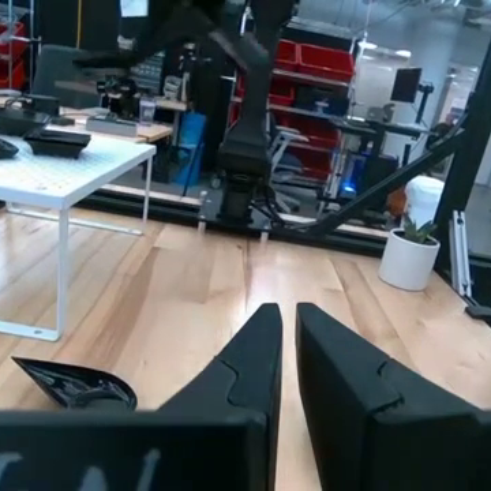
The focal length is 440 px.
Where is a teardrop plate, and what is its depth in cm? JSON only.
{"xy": [77, 386], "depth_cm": 32.2}
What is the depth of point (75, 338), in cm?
40.5
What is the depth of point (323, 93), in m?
3.422
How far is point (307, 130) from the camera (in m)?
3.411
